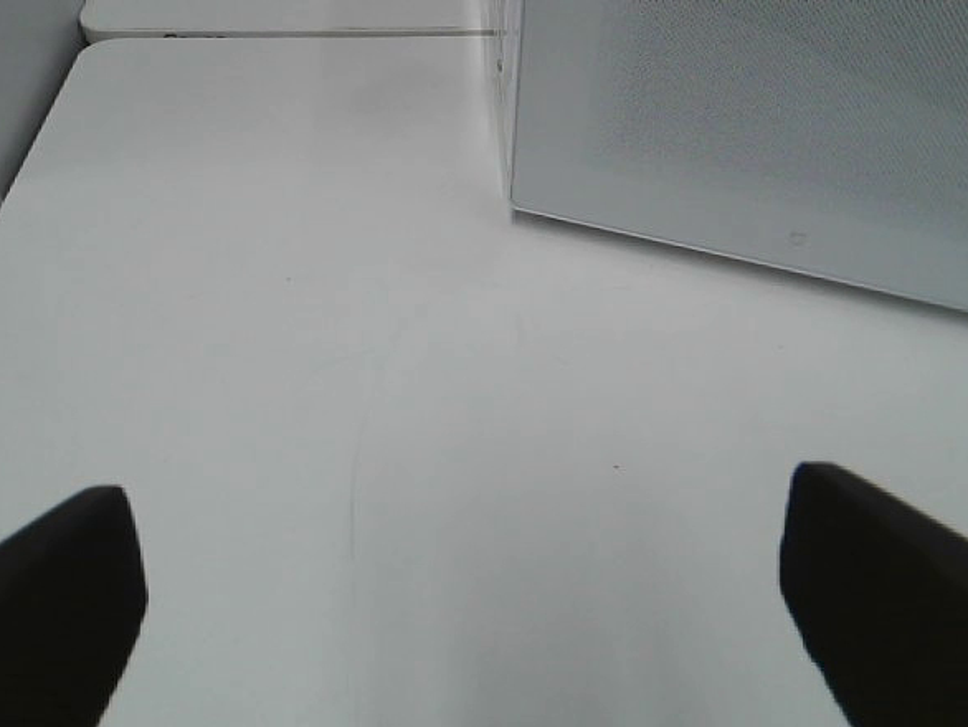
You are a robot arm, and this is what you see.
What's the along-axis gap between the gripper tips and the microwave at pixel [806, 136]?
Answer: 34.5 cm
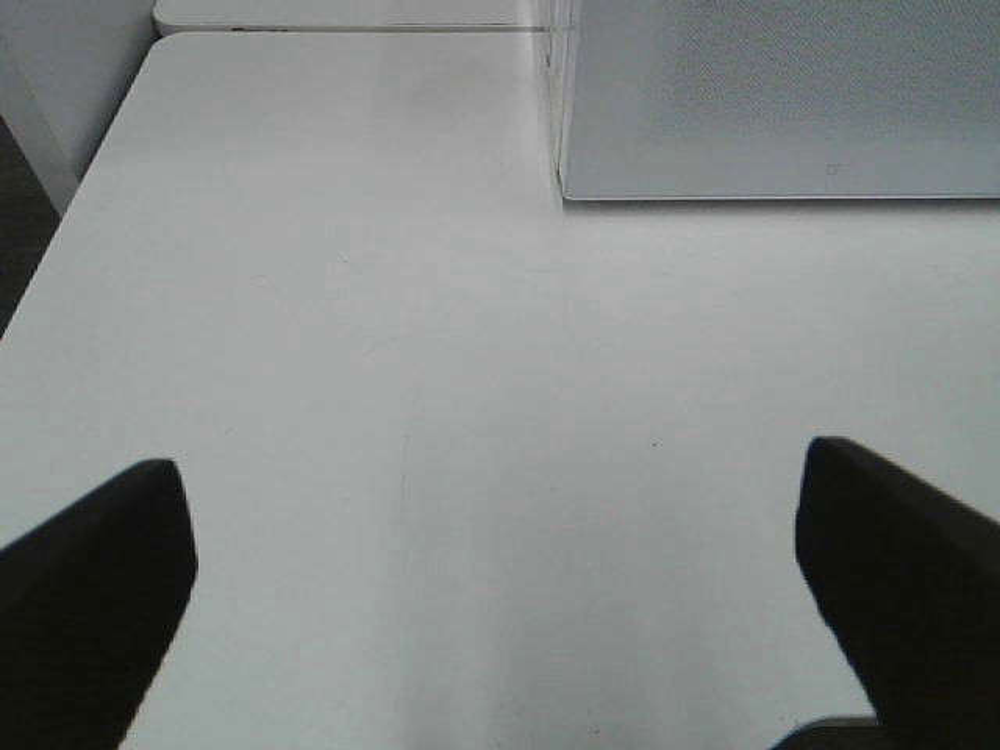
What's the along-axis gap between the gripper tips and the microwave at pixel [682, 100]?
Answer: 39.2 cm
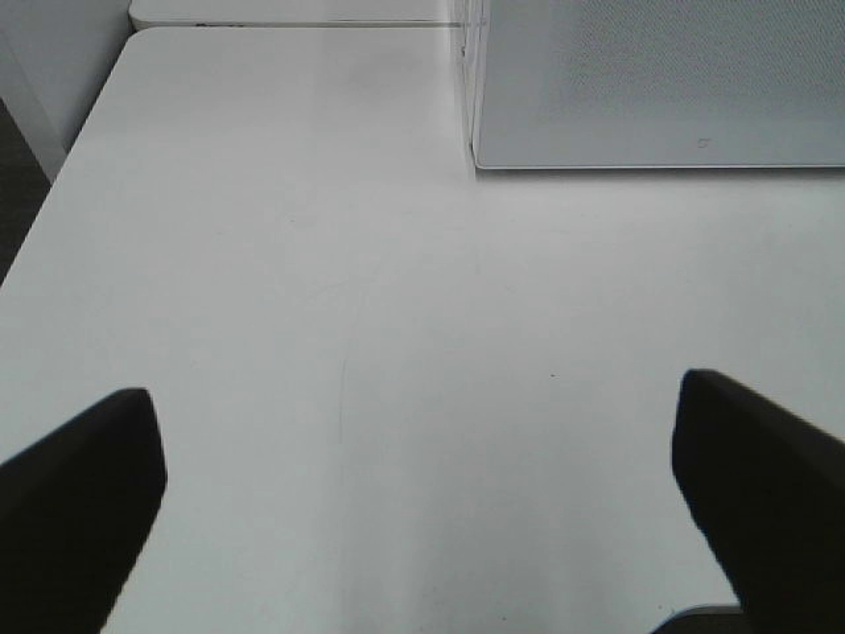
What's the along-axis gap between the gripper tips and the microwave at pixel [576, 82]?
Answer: 39.1 cm
